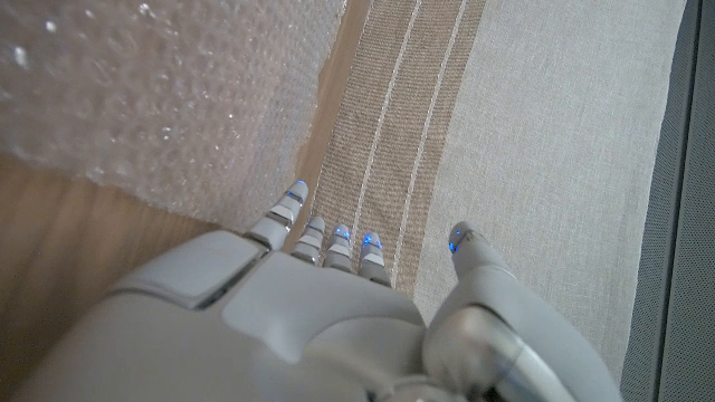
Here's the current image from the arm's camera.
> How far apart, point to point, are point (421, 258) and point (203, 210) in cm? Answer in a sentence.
The distance separating point (421, 258) and point (203, 210) is roughly 49.4 centimeters.
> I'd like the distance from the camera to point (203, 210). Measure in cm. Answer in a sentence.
The scene depth at point (203, 210) is 16.0 centimeters.
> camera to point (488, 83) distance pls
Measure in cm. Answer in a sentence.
The estimated depth of point (488, 83) from the camera is 62.6 centimeters.
